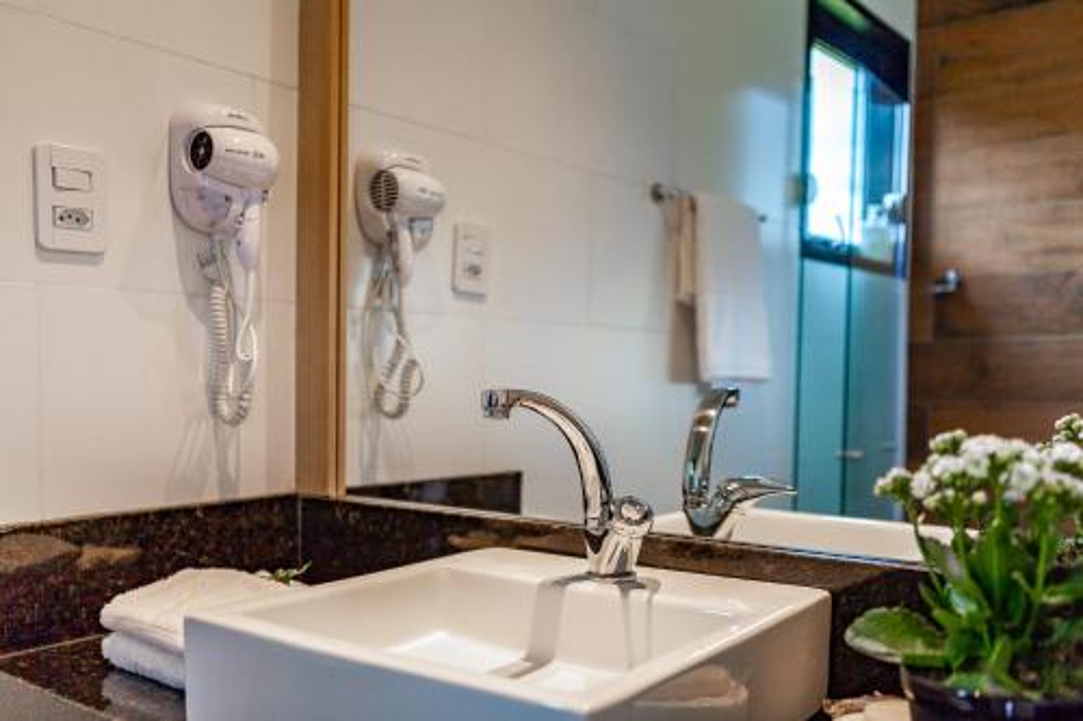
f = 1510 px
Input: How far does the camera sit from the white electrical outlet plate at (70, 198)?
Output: 147.4cm
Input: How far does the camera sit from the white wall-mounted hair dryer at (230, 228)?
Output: 158.7cm
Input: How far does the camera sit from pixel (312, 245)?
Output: 168.3cm
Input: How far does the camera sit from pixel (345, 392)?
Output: 168.6cm
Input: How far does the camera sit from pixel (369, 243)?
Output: 168.9cm
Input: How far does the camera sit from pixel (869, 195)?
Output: 137.4cm
